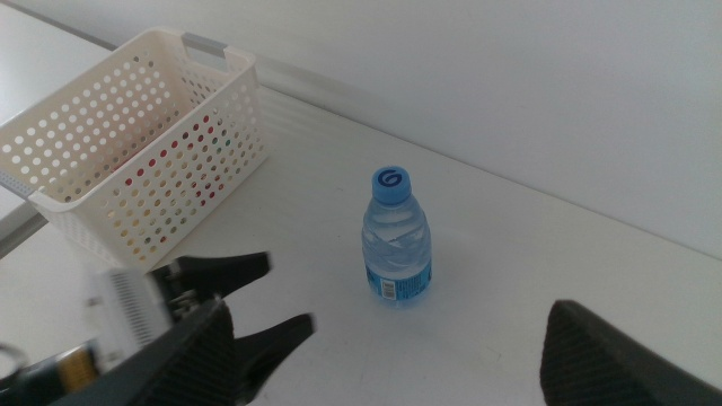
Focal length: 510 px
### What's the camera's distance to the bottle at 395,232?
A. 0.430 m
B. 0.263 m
A

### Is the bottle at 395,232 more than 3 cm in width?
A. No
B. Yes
B

